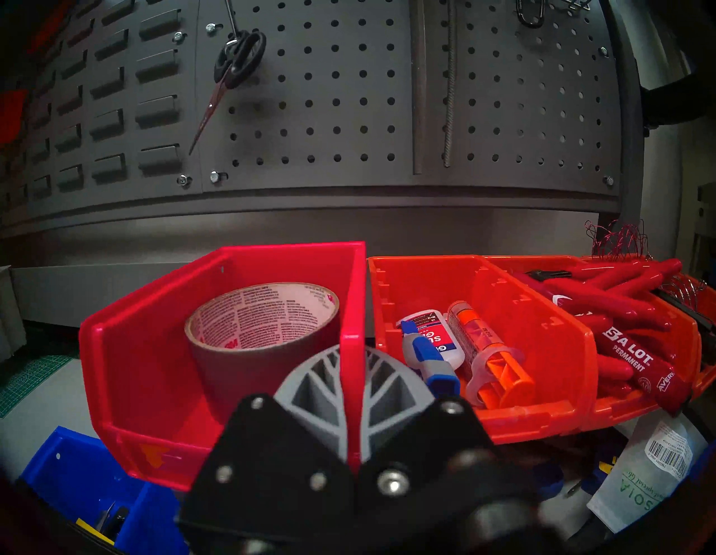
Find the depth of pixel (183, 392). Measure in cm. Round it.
14 cm.
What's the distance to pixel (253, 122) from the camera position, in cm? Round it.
25 cm.
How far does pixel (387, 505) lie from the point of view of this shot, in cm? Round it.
4 cm.
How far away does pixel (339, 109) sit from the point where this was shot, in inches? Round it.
10 in.
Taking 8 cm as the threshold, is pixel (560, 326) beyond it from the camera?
Yes.
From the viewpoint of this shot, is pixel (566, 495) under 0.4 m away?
Yes.
